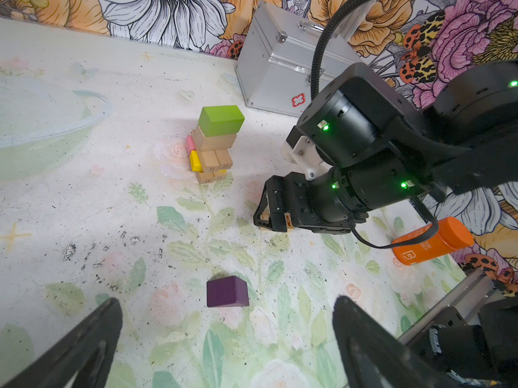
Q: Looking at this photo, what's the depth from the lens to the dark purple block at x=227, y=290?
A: about 27.1 centimetres
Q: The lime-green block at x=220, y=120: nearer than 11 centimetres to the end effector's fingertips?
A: no
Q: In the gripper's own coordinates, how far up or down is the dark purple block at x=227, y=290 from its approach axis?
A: down: 14.1 centimetres
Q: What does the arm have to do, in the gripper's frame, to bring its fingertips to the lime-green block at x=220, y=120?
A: left: 0.8 centimetres, then up: 2.7 centimetres, then forward: 25.7 centimetres
